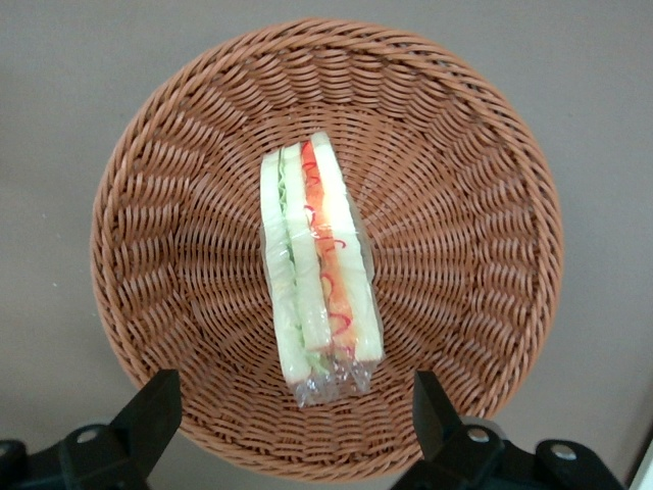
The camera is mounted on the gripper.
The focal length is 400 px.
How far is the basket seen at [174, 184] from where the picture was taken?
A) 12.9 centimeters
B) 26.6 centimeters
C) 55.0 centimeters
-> B
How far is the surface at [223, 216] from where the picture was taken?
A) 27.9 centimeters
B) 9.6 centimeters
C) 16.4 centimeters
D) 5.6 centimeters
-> A
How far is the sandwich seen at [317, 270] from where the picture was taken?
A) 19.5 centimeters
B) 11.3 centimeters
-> A
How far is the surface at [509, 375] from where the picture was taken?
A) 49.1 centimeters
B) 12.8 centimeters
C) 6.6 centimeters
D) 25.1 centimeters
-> D
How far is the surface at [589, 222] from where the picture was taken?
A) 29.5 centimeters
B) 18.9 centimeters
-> A
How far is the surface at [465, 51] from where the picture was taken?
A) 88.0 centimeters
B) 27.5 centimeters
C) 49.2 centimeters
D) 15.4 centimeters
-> B
